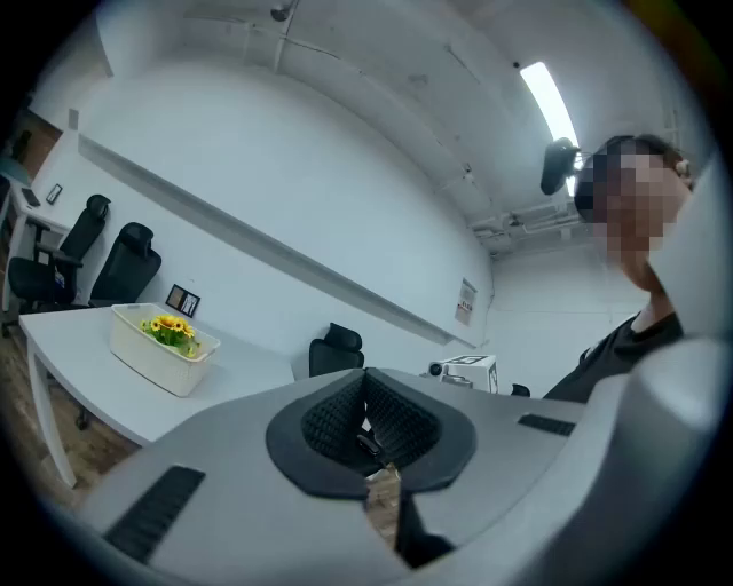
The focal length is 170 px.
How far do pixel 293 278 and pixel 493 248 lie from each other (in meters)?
2.924

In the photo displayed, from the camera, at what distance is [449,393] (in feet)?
0.234

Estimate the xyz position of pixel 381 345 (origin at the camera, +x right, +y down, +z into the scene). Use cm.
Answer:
(15.5, 51.9, 154.1)

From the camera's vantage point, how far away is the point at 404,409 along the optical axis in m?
0.072

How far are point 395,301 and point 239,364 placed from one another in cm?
118.7

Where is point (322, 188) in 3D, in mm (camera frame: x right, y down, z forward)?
(-320, -757, 1174)

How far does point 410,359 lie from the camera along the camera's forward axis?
5.606ft

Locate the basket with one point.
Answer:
(158, 353)

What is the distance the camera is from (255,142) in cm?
91.7

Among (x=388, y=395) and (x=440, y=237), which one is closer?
(x=388, y=395)

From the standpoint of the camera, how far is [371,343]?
149.0 cm

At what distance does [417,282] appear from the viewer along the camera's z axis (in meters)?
1.601

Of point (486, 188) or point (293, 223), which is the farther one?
point (486, 188)

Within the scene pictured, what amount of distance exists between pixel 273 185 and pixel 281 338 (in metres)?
1.068

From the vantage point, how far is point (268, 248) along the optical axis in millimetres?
1108

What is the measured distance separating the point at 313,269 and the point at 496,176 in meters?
2.134

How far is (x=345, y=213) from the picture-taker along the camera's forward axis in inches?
49.52
